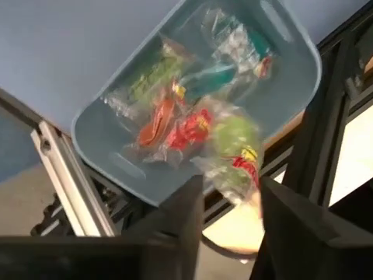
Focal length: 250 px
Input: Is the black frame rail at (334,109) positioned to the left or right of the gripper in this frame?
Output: right
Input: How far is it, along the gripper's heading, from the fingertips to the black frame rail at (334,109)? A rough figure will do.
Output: 6 centimeters
